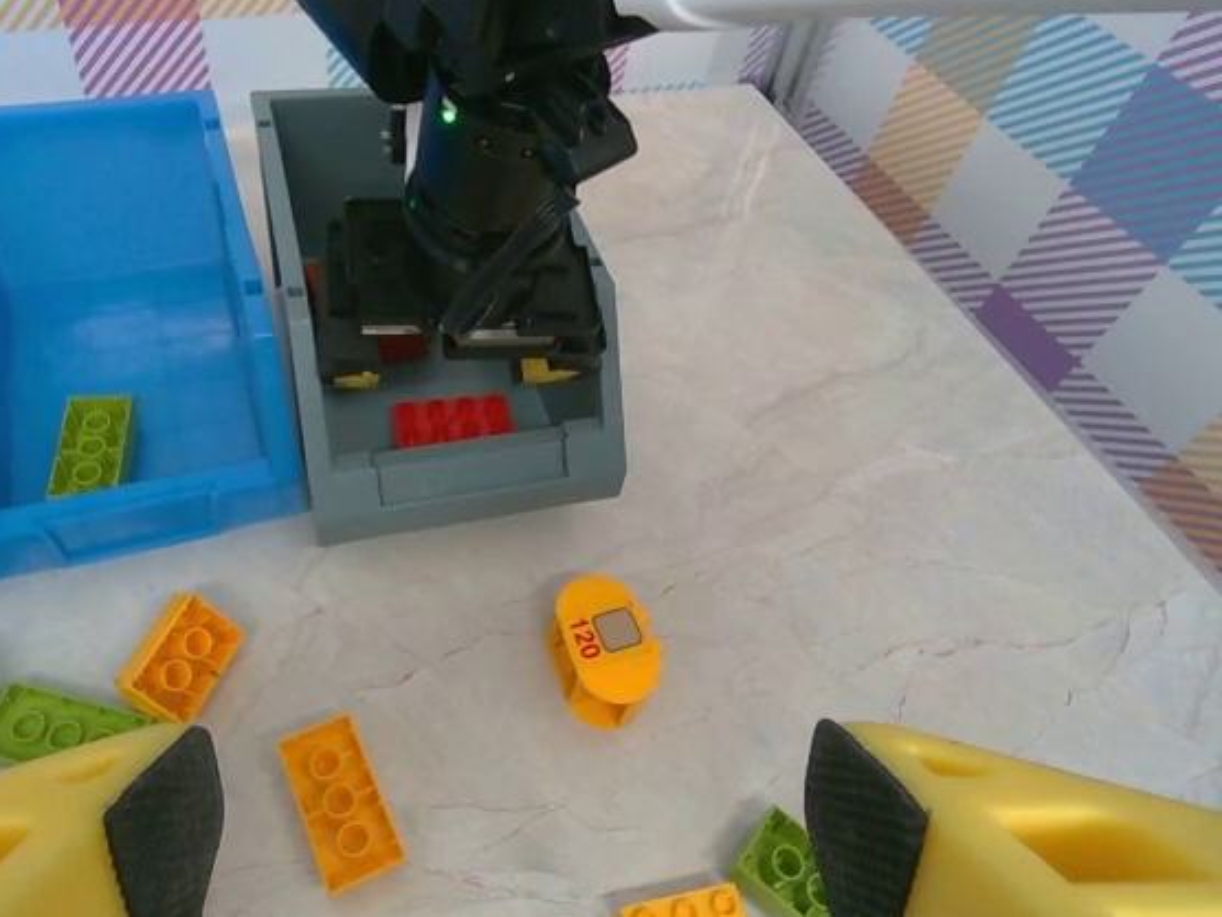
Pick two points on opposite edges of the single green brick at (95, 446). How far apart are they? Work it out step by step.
Real size ≈ 3.8 cm
Edges: (58, 444), (132, 448)
Size in the image = √((132 − 58)² + (448 − 444)²) = 74 px
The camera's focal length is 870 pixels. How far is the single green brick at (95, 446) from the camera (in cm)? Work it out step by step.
Depth = focal length × real size ÷ size in the image = 870 × 3.8 ÷ 74 = 44.7 cm
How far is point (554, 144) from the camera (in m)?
0.257
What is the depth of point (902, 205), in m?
0.733
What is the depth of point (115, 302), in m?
0.521
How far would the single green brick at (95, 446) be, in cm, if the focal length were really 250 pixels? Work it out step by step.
Depth = focal length × real size ÷ size in the image = 250 × 3.8 ÷ 74 = 12.8 cm
